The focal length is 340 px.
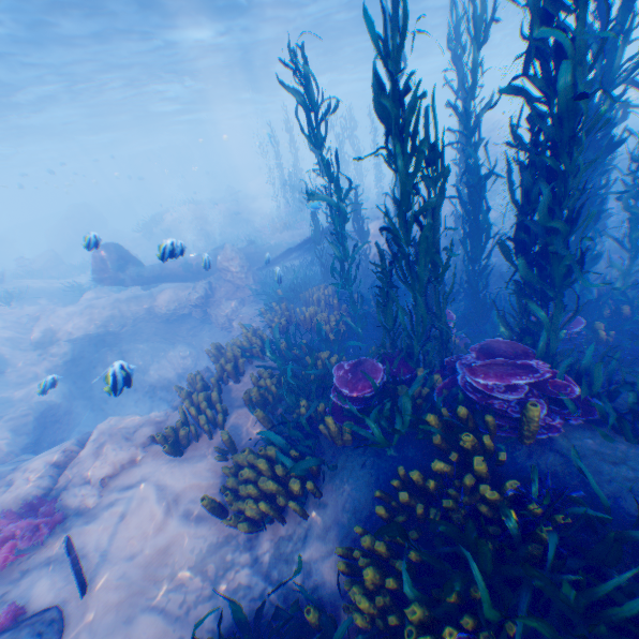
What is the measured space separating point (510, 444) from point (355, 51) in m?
36.7

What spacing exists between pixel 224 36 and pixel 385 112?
23149 mm

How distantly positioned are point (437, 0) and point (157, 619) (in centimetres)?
3310

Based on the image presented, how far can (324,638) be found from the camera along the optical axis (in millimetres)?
3845

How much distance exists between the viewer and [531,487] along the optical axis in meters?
3.86

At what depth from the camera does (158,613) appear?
15.5 ft

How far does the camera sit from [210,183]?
176ft

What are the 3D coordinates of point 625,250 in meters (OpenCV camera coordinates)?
(6.77, -1.53, 7.64)

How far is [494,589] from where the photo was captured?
12.1 feet

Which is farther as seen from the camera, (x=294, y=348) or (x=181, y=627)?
(x=294, y=348)

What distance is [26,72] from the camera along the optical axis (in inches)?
774

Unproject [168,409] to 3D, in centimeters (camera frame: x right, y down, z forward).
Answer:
(-362, 215, 821)

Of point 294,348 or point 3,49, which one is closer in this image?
point 294,348

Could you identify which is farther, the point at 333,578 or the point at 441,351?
the point at 441,351

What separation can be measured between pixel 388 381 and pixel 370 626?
10.8ft

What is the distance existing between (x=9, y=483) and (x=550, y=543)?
33.8 feet

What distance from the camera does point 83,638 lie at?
4.51m

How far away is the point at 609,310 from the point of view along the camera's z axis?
7.89 m

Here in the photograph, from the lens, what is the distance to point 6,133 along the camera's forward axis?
31462 millimetres

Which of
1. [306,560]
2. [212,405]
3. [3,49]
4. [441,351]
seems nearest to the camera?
[306,560]

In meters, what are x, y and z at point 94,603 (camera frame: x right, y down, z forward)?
(-3.20, 4.04, 4.85)

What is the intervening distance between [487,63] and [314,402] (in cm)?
6902

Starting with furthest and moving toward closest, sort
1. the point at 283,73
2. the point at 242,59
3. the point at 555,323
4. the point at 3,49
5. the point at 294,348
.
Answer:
the point at 283,73 → the point at 242,59 → the point at 3,49 → the point at 294,348 → the point at 555,323
